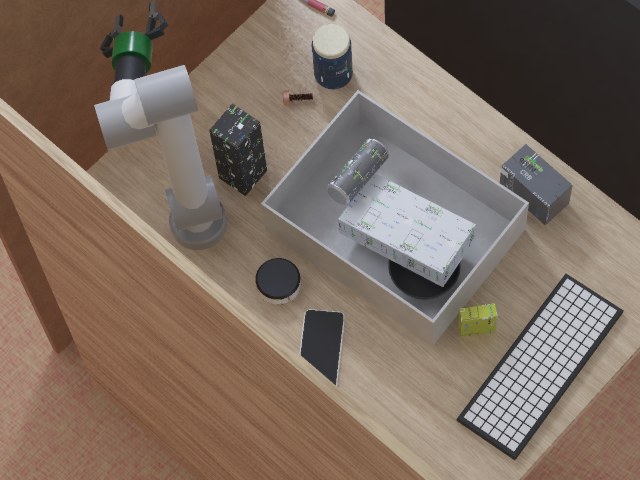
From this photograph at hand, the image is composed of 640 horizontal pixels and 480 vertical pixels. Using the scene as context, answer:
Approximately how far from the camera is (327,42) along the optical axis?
145.72 inches

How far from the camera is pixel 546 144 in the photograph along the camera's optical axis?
4.364m

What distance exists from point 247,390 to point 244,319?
373 mm

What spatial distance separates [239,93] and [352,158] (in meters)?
0.334

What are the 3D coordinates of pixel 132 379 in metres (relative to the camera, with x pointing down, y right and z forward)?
(0.299, -0.402, 4.113)

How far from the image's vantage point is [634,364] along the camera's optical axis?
454.8 cm

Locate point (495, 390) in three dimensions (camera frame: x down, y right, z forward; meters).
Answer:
(0.277, 0.323, 3.530)

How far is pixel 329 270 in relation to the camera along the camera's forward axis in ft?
11.915

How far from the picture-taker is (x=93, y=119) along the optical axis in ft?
12.978

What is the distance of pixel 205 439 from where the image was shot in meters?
3.999

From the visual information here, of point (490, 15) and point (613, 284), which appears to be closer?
point (613, 284)

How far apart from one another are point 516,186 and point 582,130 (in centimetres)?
57.4

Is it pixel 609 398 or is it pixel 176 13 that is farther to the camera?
pixel 609 398

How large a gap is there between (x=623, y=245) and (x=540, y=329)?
0.793 feet

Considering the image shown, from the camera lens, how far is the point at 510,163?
3.639 metres

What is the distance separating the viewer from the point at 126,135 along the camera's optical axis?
336.2 centimetres

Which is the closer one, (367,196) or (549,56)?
(367,196)
